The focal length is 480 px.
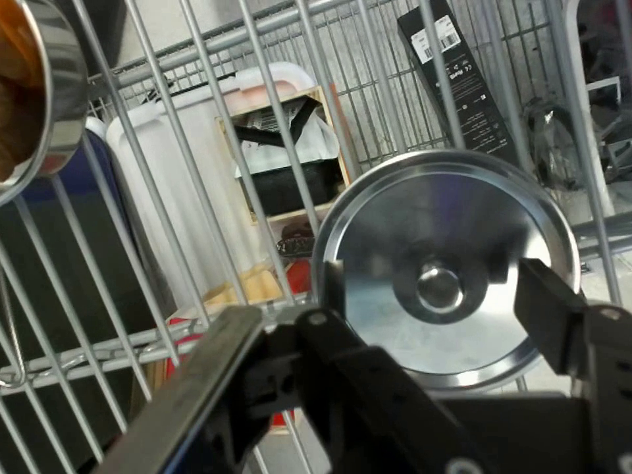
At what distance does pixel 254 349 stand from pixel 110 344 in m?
0.166

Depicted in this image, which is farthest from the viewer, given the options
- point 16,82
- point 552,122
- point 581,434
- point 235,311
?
point 552,122

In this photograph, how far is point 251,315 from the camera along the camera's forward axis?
0.393 feet

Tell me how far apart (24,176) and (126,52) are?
2.620 ft

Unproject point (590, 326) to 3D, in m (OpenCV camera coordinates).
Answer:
(0.068, 0.022, 0.115)

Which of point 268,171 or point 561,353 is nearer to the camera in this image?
point 561,353

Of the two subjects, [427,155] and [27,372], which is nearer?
[427,155]

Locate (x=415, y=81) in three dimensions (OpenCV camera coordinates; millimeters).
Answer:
(147, -230, 706)

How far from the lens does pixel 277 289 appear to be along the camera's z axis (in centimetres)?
54.7

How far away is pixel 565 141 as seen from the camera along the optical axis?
0.633 meters

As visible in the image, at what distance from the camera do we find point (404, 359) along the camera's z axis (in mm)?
194

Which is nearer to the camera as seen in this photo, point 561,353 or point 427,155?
point 561,353

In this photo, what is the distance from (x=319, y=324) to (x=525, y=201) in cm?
9.4

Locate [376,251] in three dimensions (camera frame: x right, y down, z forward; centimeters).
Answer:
(2.3, 0.6, 18.5)

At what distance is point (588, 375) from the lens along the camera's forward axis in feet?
0.302

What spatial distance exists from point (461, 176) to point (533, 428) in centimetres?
10.2

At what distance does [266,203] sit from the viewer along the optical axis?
56.7 centimetres

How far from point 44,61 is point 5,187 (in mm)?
52

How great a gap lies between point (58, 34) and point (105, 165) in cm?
49.7

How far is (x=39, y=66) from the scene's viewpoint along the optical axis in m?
0.164

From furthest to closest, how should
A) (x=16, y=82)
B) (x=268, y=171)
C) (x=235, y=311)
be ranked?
1. (x=268, y=171)
2. (x=16, y=82)
3. (x=235, y=311)

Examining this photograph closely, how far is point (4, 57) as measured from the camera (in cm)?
15.8

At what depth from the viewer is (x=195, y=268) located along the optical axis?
663 mm
